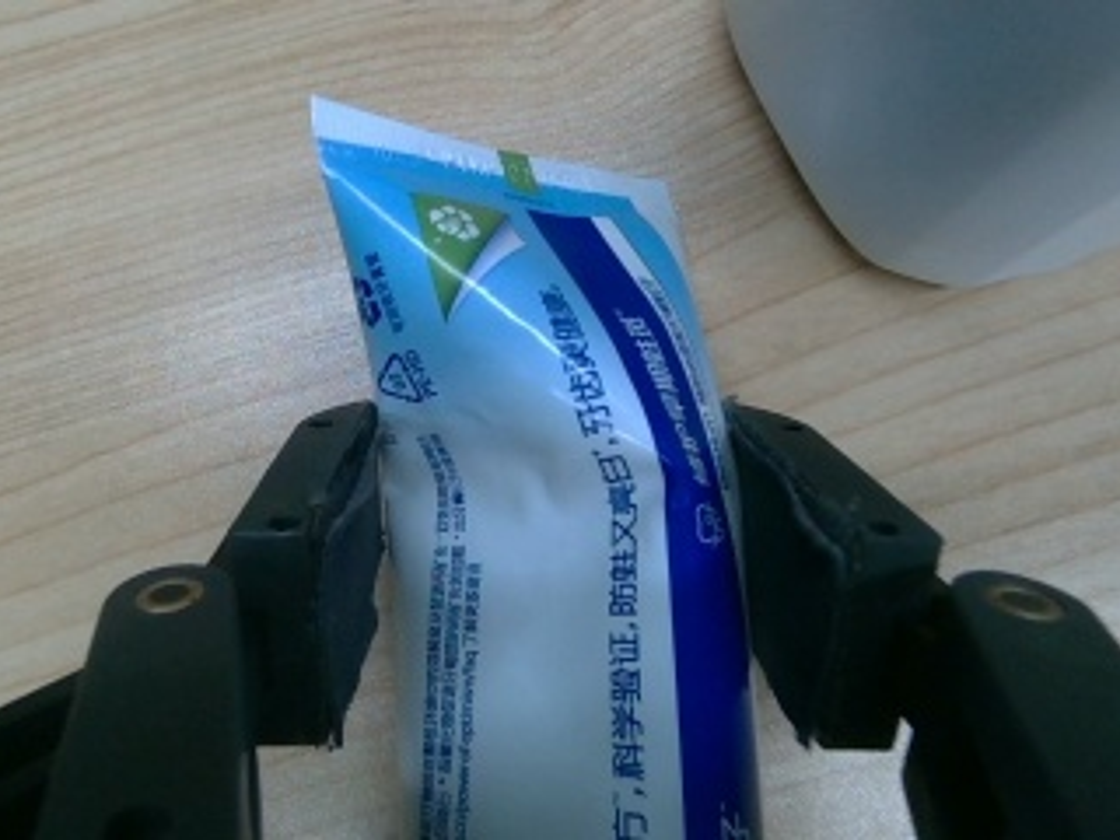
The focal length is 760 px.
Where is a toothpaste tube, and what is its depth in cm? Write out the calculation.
Pixel: (572, 666)
Edges: (383, 487), (723, 442)
Size in the image = √((723 − 383)² + (487 − 442)²) = 343 px
Physical size ≈ 3.8 cm
Depth = focal length × physical size ÷ size in the image = 760 × 3.8 ÷ 343 = 8.4 cm
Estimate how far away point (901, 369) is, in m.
0.11
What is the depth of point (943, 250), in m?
0.10
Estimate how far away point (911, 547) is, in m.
0.07
